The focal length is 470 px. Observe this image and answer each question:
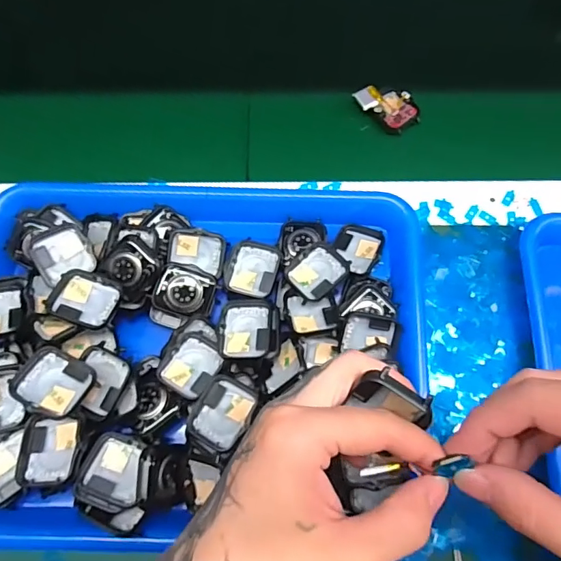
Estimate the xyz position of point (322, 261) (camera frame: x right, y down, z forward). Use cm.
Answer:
(3.3, -1.5, 35.4)

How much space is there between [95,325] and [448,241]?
275 millimetres

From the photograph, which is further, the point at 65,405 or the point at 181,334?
the point at 181,334

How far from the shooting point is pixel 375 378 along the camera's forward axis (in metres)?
0.21

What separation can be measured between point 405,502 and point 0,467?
263mm

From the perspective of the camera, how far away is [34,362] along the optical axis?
311mm

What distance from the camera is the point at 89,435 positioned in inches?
12.15

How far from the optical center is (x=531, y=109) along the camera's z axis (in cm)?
46.3

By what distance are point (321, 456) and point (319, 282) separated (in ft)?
0.58

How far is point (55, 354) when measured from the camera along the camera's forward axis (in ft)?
1.05

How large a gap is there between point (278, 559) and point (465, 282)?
260mm

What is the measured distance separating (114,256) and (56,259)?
0.05m

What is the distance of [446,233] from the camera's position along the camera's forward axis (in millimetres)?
377

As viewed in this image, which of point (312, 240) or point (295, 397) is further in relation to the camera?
point (312, 240)

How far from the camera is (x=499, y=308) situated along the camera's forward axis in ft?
1.18

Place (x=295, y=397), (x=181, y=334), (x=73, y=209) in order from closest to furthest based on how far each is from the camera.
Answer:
(x=295, y=397), (x=181, y=334), (x=73, y=209)

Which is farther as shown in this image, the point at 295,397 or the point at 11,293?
the point at 11,293

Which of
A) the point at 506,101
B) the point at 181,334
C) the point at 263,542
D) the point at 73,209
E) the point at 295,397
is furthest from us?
the point at 506,101

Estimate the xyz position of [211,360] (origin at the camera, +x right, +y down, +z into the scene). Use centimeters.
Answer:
(-4.8, 5.7, 34.0)

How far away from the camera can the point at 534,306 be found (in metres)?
0.33

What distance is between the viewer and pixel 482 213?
1.245ft

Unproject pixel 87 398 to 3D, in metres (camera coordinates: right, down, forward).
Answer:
(-0.127, 0.078, 0.319)

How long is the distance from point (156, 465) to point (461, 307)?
245 mm
